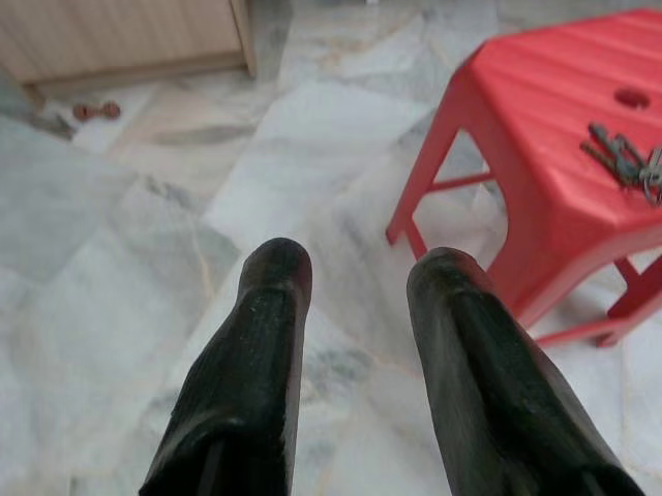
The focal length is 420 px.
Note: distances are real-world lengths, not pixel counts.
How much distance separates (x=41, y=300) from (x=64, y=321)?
0.07 meters

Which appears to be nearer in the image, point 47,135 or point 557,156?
point 557,156

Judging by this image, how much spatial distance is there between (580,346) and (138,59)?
1102 mm

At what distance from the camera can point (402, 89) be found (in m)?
1.04

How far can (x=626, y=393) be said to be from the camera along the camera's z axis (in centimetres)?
69.8

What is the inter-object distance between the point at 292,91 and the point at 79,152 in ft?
1.71

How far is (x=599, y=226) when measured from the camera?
349mm

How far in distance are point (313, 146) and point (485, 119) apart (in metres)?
0.57

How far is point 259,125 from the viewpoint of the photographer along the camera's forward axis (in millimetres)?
990

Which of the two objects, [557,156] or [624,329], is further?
[624,329]

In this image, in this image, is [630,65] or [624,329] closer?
[630,65]

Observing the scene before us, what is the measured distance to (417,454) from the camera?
658 mm

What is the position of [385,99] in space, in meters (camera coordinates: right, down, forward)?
(0.129, -0.365, 1.022)

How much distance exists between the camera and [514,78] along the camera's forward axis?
43.4 cm

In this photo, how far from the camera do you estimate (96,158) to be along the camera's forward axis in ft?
3.14

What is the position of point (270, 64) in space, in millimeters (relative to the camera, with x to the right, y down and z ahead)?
(-162, -484, 1095)

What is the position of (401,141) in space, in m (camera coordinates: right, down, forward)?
(0.158, -0.247, 0.957)

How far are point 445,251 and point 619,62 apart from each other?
18.98 inches

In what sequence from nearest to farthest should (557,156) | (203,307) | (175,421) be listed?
(175,421) < (557,156) < (203,307)

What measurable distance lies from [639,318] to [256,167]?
757mm

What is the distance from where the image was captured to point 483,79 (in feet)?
1.44

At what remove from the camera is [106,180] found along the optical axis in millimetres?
928

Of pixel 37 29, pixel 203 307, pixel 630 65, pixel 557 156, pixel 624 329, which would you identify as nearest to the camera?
pixel 557 156
